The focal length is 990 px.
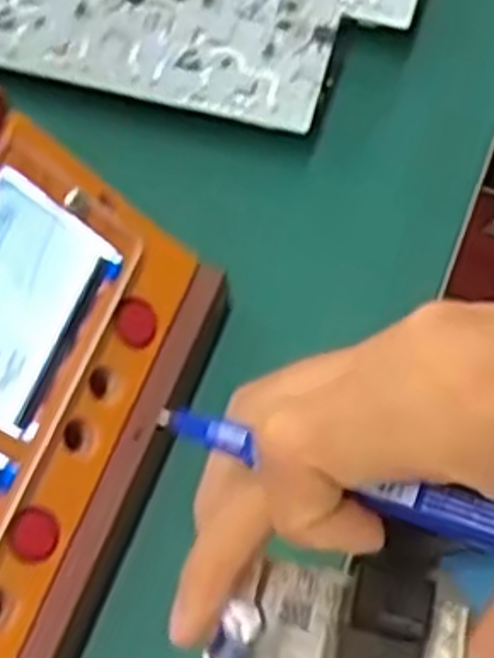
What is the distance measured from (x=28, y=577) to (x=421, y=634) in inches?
5.63

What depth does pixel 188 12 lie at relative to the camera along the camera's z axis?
427 mm

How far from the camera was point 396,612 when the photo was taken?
221 millimetres

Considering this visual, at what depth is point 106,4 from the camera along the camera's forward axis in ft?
1.42

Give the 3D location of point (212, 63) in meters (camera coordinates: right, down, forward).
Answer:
(-0.013, -0.107, 0.420)

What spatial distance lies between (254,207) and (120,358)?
0.10 meters

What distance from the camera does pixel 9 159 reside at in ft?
1.07

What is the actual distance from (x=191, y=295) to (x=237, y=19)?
12.8 centimetres

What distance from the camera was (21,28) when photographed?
43.5cm

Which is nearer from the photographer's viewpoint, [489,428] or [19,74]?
[489,428]

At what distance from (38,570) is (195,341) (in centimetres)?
9.7

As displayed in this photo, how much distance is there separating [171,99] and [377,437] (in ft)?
0.86

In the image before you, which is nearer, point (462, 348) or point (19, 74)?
point (462, 348)

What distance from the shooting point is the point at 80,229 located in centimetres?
33.8

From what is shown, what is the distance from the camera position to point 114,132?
42.6 centimetres

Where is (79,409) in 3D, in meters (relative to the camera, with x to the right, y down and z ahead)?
(-0.054, 0.027, 0.333)

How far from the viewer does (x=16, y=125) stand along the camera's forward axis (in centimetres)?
33.0

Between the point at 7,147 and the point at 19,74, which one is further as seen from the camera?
the point at 19,74

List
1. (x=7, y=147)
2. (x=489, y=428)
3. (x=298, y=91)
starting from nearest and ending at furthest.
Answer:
(x=489, y=428), (x=7, y=147), (x=298, y=91)

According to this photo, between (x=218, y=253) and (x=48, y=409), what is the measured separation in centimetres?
11.6

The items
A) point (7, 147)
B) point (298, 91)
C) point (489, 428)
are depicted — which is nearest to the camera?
point (489, 428)

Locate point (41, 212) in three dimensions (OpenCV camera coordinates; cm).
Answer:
(-6.4, -3.6, 33.0)

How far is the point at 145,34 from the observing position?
427 mm
